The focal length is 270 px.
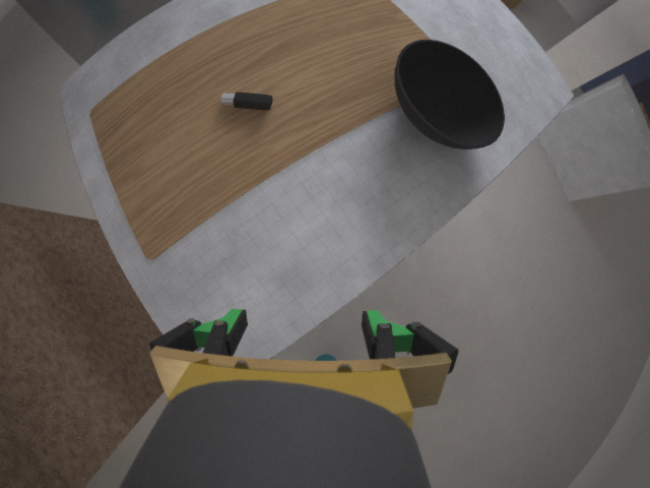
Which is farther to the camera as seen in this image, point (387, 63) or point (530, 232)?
point (530, 232)

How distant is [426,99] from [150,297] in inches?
15.46

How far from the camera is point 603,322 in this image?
1244mm

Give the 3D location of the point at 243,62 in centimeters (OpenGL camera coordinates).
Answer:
(-9.7, 21.6, -25.8)

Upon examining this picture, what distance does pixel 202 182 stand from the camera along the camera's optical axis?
250 millimetres

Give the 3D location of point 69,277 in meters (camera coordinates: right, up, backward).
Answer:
(-0.577, -0.075, -0.406)

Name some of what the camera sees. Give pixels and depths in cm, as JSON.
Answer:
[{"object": "bowl", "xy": [448, 96], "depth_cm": 28.5}, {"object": "plug", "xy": [248, 101], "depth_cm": 24.4}]

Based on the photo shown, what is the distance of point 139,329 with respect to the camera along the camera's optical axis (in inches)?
22.24

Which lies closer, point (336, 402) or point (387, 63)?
point (336, 402)

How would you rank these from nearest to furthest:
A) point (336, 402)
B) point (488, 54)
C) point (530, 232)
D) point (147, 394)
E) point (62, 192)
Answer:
point (336, 402) → point (488, 54) → point (147, 394) → point (62, 192) → point (530, 232)

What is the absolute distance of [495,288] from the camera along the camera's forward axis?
1.065 m

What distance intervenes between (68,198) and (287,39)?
4.145 ft

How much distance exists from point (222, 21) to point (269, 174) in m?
0.245

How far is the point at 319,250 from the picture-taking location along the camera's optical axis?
266 mm

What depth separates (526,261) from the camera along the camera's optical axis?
3.607 feet

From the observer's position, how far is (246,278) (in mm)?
255

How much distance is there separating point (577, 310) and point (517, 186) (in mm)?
1009

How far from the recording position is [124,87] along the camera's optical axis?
0.236 m
